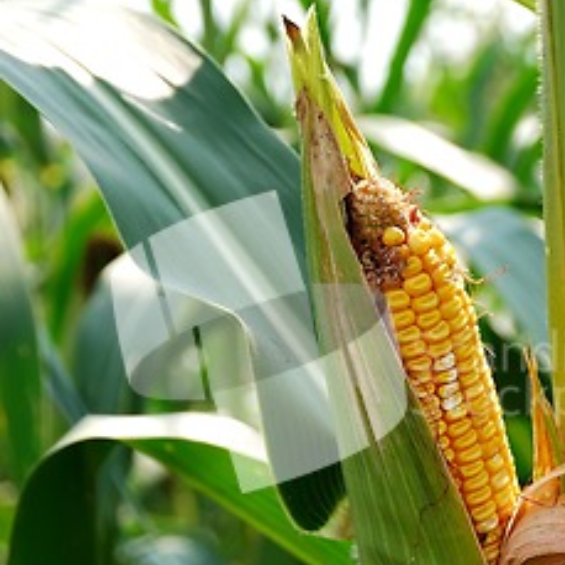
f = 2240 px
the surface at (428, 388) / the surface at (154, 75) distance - 20 cm
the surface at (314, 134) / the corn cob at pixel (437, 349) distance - 7 cm
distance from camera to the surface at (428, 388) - 67 cm
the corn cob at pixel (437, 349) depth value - 67 cm
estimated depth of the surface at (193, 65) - 83 cm
